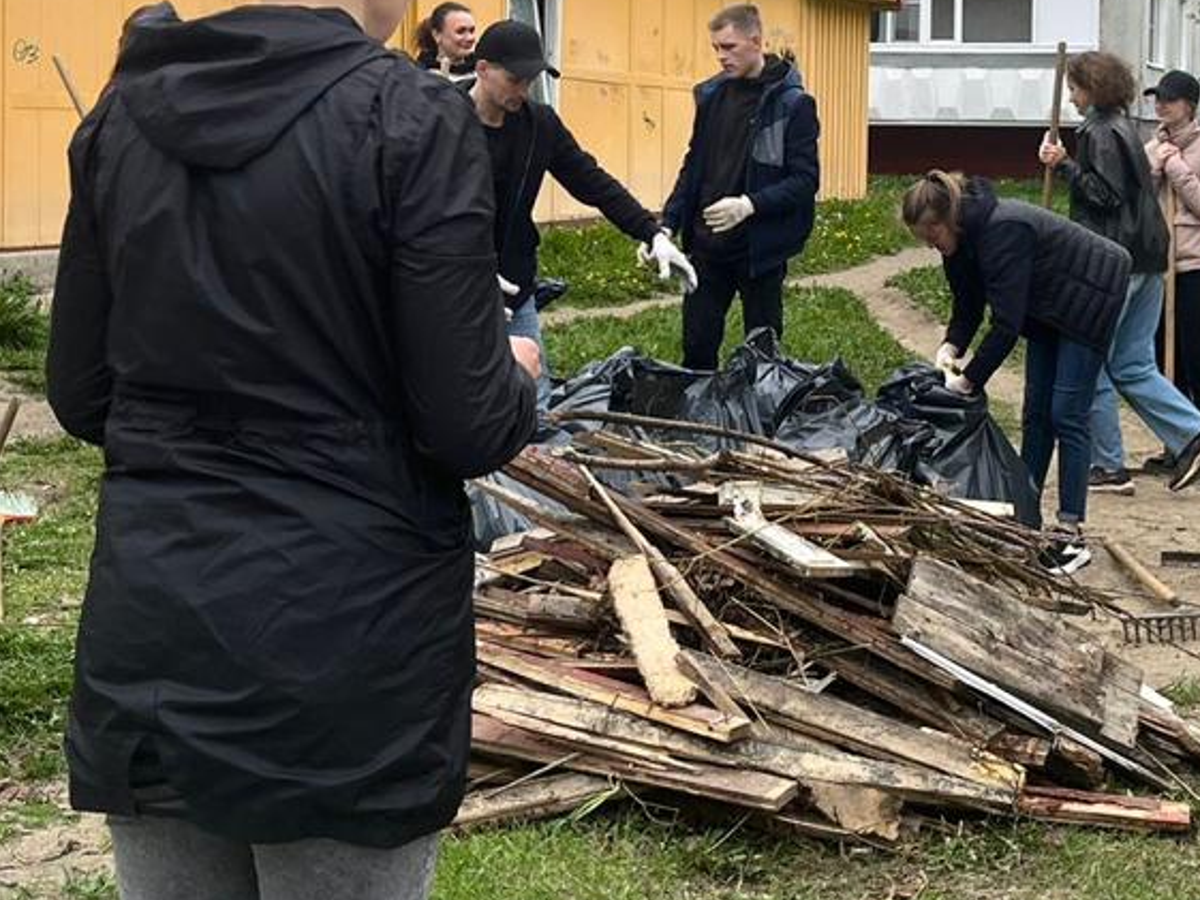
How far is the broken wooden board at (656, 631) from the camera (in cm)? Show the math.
Opposite edges: (617, 557), (680, 708)
Real size ≈ 41.5 cm
Apparent size = √((680 − 617)² + (708 − 557)²) = 164 px
Focal length ≈ 1970 px
Depth = focal length × real size / apparent size = 1970 × 41.5 / 164 = 498.5 cm
